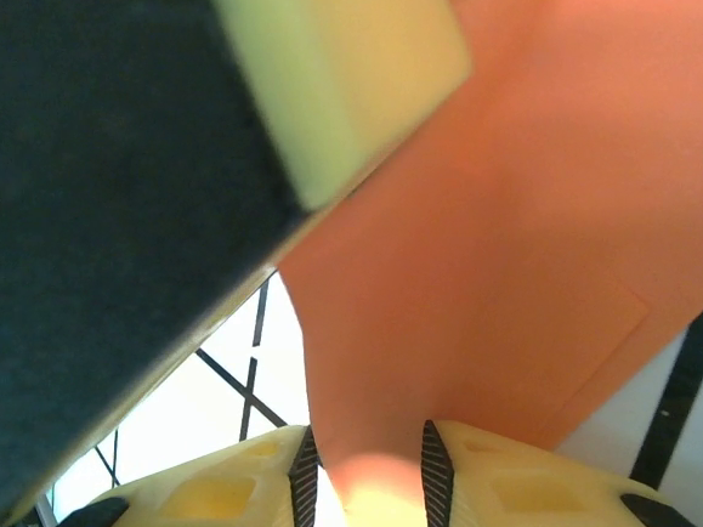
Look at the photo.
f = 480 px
Seen from the camera, the paper @ 520,217 lies at a depth of 8.2 centimeters.
Measured point to point, the paper @ 520,217 and the spot at 523,233 are 0.3 centimeters apart.
The image puts the spot at 306,339 at a depth of 12.4 centimeters.
A string stretched from the spot at 648,46 to the spot at 499,151 would measure 2.6 centimeters.
From the spot at 347,396 to the spot at 306,339 it is 1.9 centimeters.
Behind the spot at 523,233, at a greater camera distance, sits the spot at 347,396, by 3.2 centimeters.
The spot at 648,46 is at a depth of 6.7 centimeters.
The range from the camera to the spot at 499,151 is 8.4 centimeters.
